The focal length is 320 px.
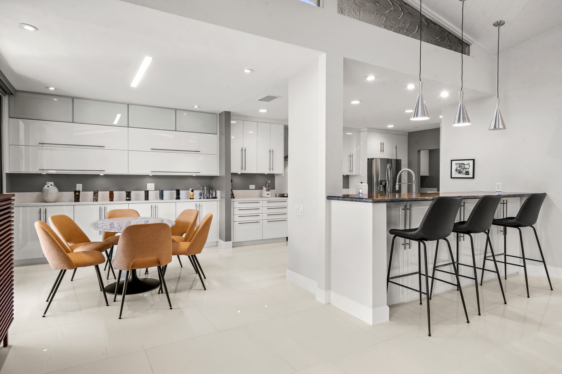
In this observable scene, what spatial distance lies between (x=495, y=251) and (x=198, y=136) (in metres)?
4.97

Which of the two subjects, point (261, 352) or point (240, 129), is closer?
point (261, 352)

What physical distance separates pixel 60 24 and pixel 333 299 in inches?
136

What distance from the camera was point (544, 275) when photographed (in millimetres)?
4176

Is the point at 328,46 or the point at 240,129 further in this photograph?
the point at 240,129

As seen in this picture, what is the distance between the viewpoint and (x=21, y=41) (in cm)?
296

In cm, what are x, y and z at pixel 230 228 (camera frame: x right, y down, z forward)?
(-93, 77, 580)

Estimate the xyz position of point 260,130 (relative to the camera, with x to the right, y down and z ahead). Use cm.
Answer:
(-42, -114, 638)

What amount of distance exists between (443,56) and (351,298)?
3.36m

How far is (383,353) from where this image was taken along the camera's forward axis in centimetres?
221

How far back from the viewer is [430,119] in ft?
21.1

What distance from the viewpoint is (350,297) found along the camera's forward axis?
2.92 meters

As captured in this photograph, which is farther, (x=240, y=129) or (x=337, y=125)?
(x=240, y=129)

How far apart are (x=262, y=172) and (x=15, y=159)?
3.93 metres

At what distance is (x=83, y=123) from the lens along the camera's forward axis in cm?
491

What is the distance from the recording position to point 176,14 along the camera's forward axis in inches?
98.2

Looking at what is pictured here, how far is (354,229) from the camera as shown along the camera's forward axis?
9.43 ft

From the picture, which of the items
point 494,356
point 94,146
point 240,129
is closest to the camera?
point 494,356

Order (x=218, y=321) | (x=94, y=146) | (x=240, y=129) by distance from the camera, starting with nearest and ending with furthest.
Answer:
(x=218, y=321) < (x=94, y=146) < (x=240, y=129)

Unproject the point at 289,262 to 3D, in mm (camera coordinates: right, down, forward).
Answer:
(106, 924, 3877)

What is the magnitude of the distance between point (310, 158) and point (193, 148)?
3.06 metres

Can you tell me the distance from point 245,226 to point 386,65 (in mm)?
3718

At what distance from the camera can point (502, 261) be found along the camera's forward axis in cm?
422
